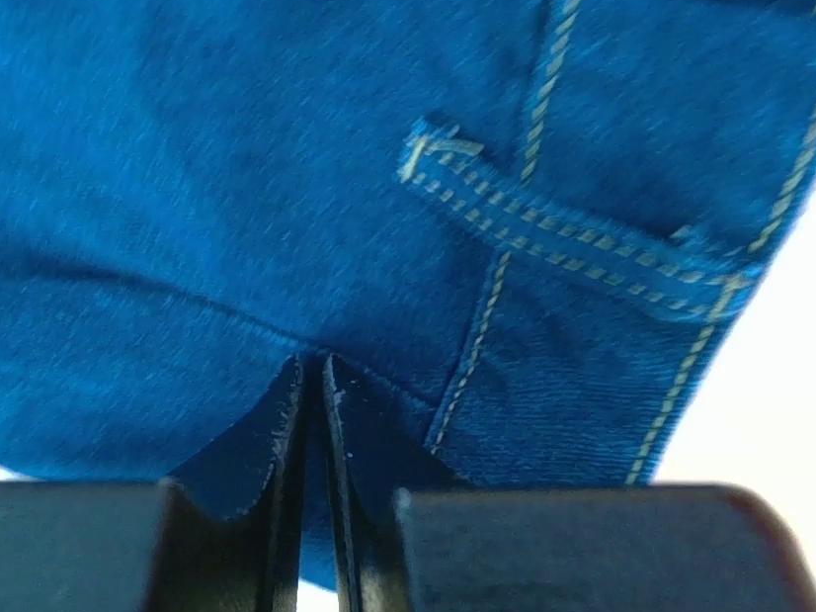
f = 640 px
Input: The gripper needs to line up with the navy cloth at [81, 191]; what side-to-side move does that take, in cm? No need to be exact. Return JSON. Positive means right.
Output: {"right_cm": -6}
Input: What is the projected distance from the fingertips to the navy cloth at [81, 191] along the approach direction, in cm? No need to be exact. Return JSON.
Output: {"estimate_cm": 3}
